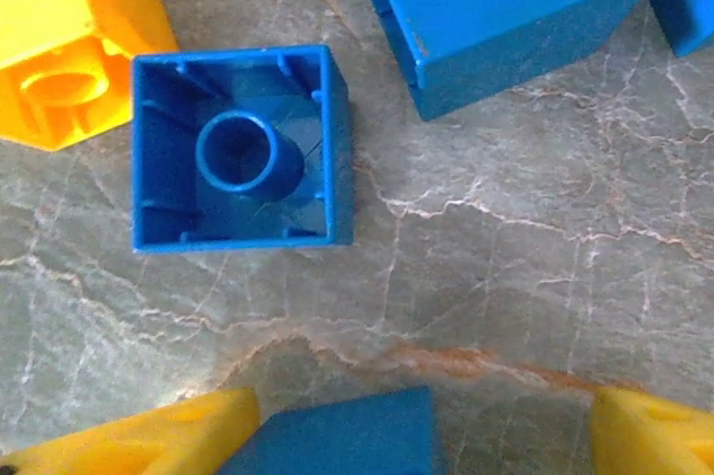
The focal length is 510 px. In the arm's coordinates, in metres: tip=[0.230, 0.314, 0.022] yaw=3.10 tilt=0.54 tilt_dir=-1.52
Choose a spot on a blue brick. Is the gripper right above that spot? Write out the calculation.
Blue brick: pixel (320, 467)
Spot straight below the gripper: (426, 413)
Error right in the image ~ -0.012 m
Error up in the image ~ 0.001 m
Image right, in the arm's axes = (cos(yaw), sin(yaw)) = (cos(3.10), sin(3.10)) = (-0.999, 0.042)
Image up, in the arm's axes = (-sin(yaw), cos(yaw)) = (-0.042, -0.999)
Move = error right * image right + error up * image up = -0.012 * (-0.999, 0.042) + 0.001 * (-0.042, -0.999) = (0.012, -0.002) m
Target = tip + move = (0.230, 0.314) + (0.012, -0.002) = (0.242, 0.312) m
Length of the move = sqrt(0.012**2 + (-0.002)**2) = 0.012 m
Lined up (within 0.02 m)? 0.012 < 0.02, so yes
